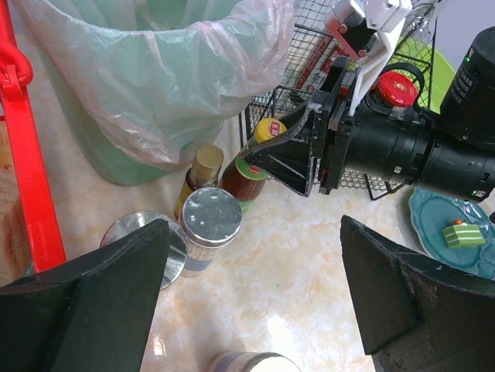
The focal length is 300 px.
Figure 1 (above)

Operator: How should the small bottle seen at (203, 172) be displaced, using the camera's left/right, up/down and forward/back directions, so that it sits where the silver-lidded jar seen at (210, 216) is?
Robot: 1.1 centimetres right; 4.2 centimetres down; 2.9 centimetres back.
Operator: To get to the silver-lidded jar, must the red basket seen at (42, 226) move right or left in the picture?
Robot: Right.
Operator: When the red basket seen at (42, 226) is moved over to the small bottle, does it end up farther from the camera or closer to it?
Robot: Farther.
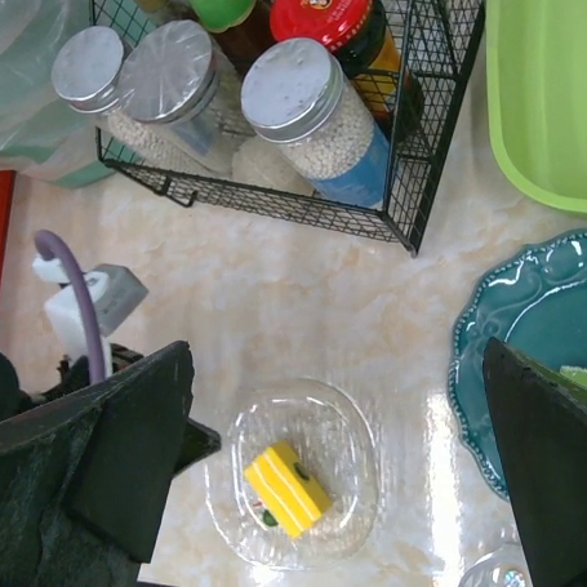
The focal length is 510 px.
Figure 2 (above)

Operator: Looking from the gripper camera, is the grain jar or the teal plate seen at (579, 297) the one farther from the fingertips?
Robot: The teal plate.
